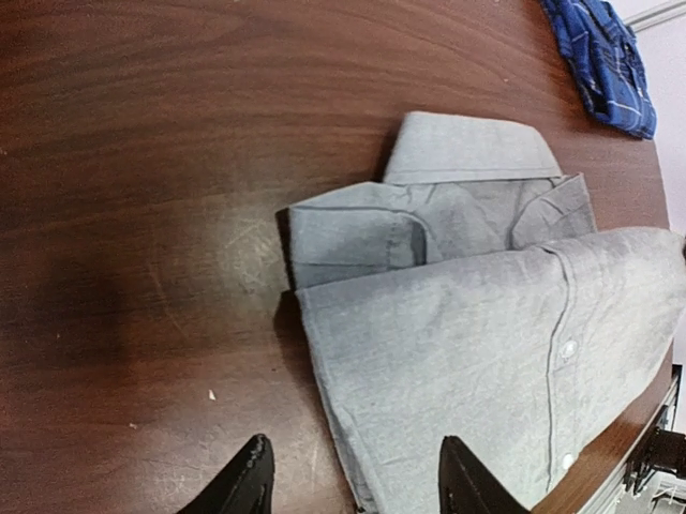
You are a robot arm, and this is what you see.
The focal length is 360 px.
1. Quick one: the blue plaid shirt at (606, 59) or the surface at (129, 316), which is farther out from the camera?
the blue plaid shirt at (606, 59)
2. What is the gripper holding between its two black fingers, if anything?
Nothing
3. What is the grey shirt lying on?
The grey shirt is lying on a dark brown wooden surface.
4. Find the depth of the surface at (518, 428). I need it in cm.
18.4 cm
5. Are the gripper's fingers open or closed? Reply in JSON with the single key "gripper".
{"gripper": "open"}
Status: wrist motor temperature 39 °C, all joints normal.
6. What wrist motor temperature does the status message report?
39 °C
